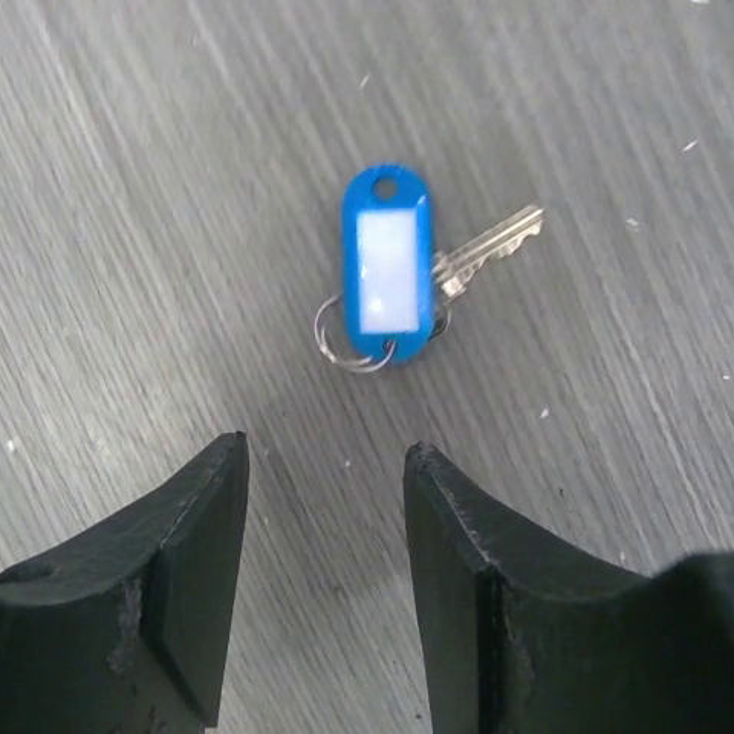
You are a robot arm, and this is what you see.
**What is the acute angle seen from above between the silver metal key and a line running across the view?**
38 degrees

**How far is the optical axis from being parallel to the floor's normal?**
6 degrees

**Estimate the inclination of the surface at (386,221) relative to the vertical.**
86 degrees

